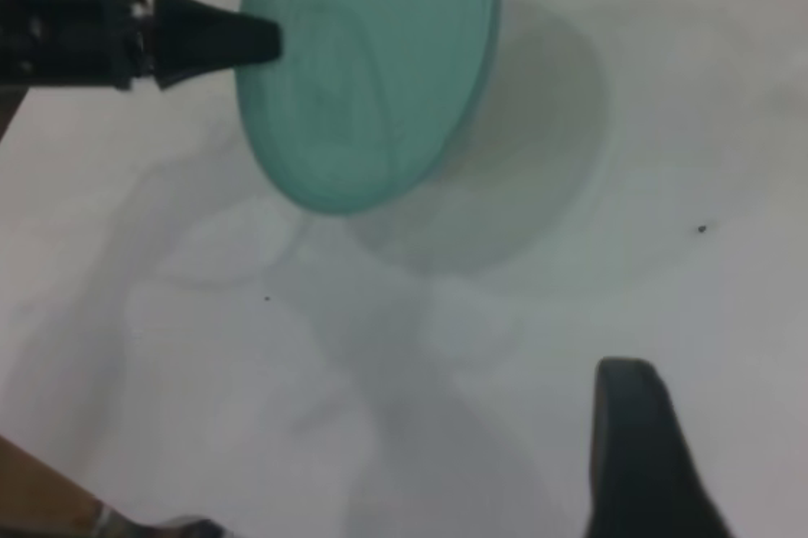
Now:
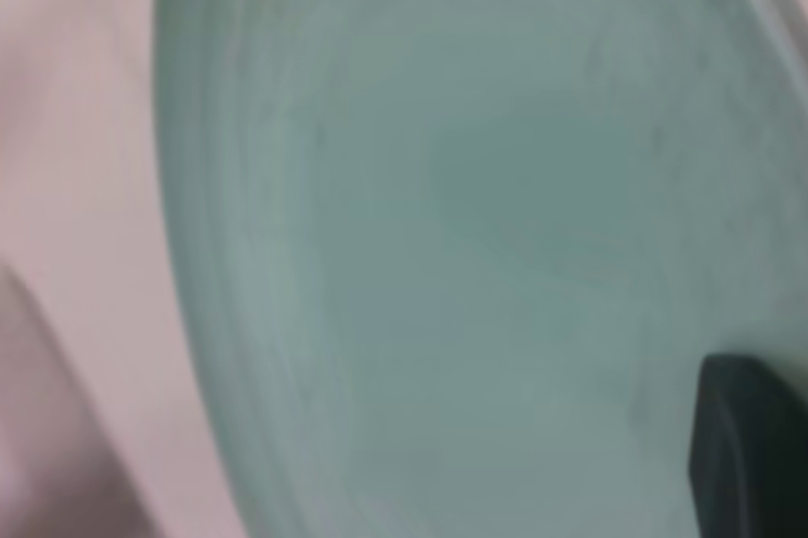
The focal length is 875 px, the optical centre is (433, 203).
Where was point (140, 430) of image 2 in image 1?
out of view
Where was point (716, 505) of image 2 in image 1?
on the gripper
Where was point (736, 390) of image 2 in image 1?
on the gripper
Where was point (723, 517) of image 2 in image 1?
on the gripper
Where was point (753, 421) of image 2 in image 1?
on the gripper
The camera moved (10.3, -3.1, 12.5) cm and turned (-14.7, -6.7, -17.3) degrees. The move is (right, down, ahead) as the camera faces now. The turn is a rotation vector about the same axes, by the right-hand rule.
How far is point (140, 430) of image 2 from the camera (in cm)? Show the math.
In image 1: out of view, so can't triangulate
Depth by eye ≈ 38.0 cm
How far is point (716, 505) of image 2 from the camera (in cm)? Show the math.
In image 1: it moves with the camera, so can't triangulate
Depth by eye ≈ 11.2 cm
